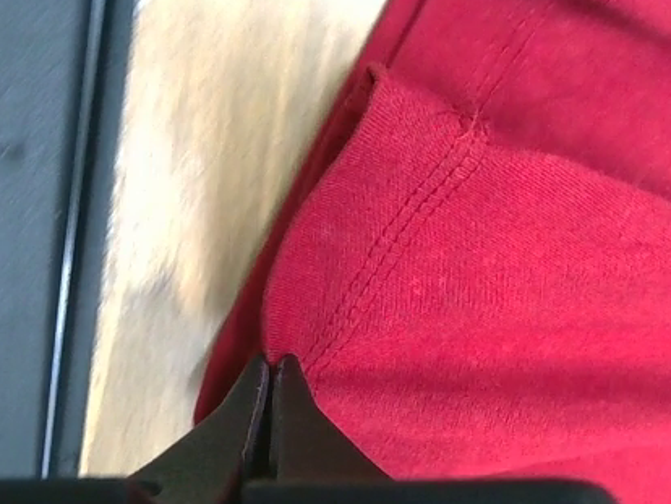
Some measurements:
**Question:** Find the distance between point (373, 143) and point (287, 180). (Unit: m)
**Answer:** Approximately 0.022 m

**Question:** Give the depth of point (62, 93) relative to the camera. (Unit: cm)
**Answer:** Approximately 13.5 cm

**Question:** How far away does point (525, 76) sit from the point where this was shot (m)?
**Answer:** Approximately 0.150 m

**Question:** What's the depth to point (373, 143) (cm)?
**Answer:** Approximately 14.6 cm

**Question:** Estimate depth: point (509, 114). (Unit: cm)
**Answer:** Approximately 15.2 cm

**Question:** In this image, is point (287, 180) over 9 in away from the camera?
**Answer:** No

